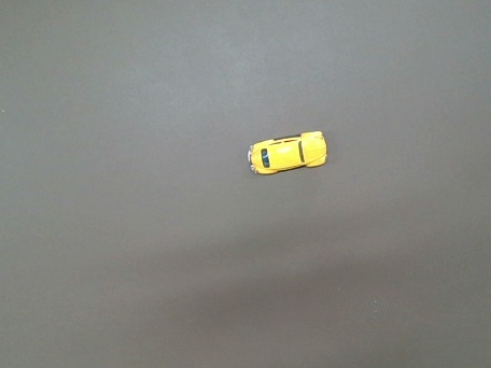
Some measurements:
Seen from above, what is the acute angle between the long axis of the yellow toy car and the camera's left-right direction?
8 degrees.
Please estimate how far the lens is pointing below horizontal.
83 degrees.
